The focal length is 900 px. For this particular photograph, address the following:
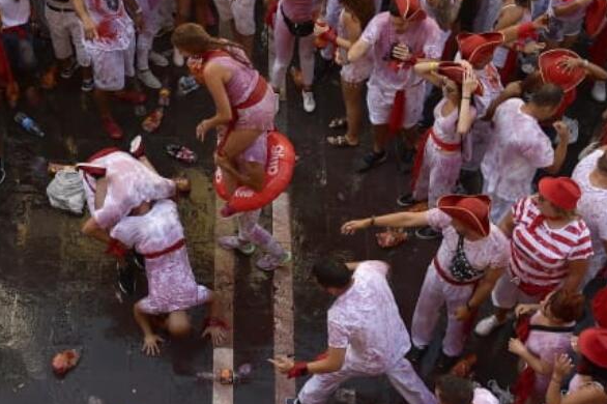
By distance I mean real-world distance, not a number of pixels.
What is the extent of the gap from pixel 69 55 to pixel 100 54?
130 cm

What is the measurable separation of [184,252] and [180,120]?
9.66 feet

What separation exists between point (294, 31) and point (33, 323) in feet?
13.2

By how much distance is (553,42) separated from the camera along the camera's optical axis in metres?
10.3

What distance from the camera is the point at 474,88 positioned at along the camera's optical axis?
767 centimetres

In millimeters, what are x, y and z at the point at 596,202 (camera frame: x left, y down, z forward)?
(-2246, 17, 7212)

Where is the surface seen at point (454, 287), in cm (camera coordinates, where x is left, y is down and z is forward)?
(-117, 68, 715)

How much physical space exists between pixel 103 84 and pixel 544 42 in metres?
4.77

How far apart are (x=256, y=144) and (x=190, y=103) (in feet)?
8.41

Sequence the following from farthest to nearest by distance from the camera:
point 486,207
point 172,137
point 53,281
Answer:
point 172,137, point 53,281, point 486,207

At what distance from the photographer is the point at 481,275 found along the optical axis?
700cm

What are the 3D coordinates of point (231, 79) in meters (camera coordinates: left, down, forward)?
(0.59, -0.99, 7.37)

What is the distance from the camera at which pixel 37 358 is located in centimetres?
759

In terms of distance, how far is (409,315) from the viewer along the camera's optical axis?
823 cm

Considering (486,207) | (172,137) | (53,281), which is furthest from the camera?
(172,137)

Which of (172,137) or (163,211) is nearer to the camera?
(163,211)

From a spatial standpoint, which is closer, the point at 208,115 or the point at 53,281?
the point at 53,281

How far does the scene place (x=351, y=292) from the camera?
6.33 m

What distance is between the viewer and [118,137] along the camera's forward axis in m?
9.57

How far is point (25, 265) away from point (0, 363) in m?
1.13

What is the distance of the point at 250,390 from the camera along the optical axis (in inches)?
296

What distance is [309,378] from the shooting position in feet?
24.9
